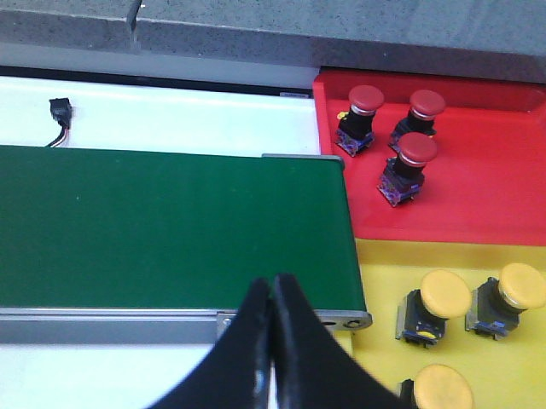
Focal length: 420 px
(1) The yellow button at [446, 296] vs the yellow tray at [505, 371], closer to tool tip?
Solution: The yellow button
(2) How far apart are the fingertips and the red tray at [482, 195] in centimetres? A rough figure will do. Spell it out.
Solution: Forty-three centimetres
